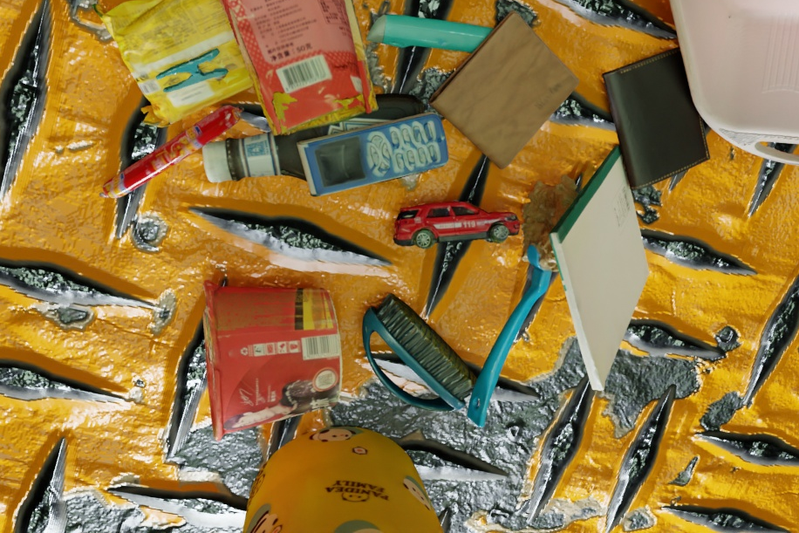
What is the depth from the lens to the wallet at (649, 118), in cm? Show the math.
Opposite edges: (637, 61), (674, 175)
Real size parallel to the image plane ≈ 11.8 cm
Apparent size = √((674 − 637)² + (175 − 61)²) = 120 px
Focal length ≈ 800 px
Distance = focal length × real size / apparent size = 800 × 11.8 / 120 = 78.7 cm
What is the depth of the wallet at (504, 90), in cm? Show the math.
Opposite edges: (547, 45), (464, 135)
Real size parallel to the image plane ≈ 11.4 cm
Apparent size = √((547 − 464)² + (135 − 45)²) = 122 px
Distance = focal length × real size / apparent size = 800 × 11.4 / 122 = 74.8 cm
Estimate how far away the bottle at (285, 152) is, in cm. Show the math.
Opposite edges: (205, 173), (426, 110)
Real size parallel to the image plane ≈ 20.5 cm
Apparent size = √((426 − 205)² + (173 − 110)²) = 230 px
Distance = focal length × real size / apparent size = 800 × 20.5 / 230 = 71.3 cm
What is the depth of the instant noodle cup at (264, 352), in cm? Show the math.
Opposite edges: (217, 284), (217, 440)
Real size parallel to the image plane ≈ 13.9 cm
Apparent size = 440 − 284 = 156 px
Distance = focal length × real size / apparent size = 800 × 13.9 / 156 = 71.3 cm
